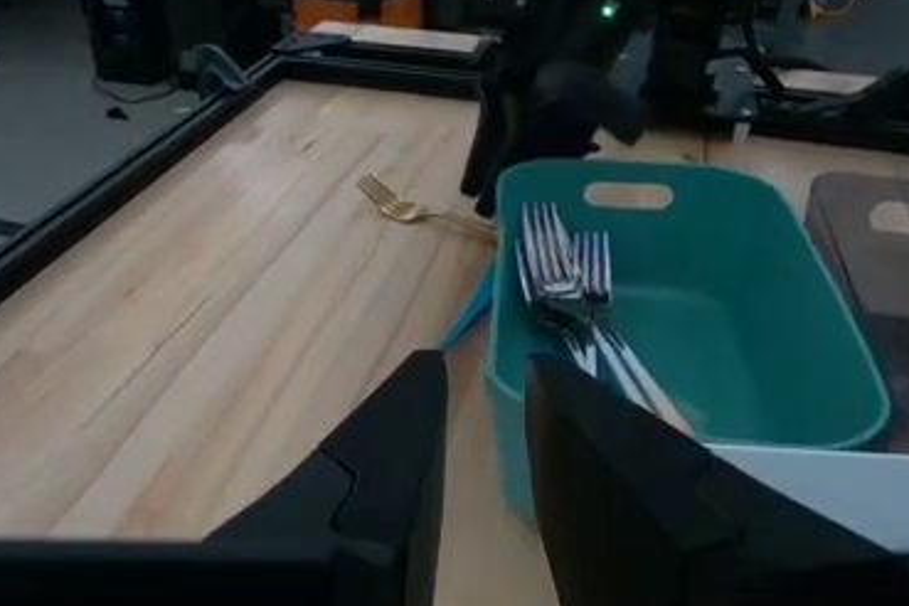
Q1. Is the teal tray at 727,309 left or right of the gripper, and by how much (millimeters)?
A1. right by 159 mm

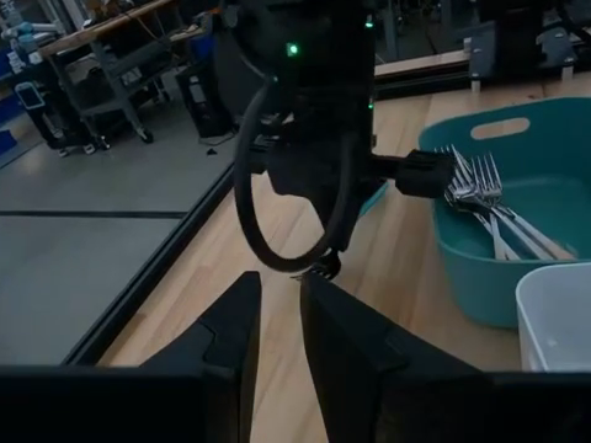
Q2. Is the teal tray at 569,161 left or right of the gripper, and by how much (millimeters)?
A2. right by 291 mm

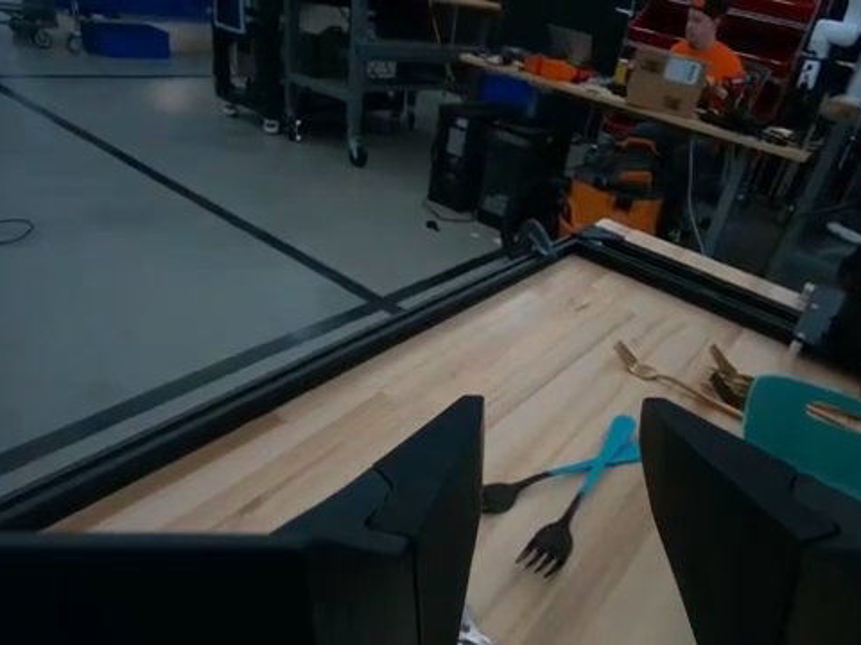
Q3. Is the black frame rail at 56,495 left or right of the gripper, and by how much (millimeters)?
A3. left by 274 mm

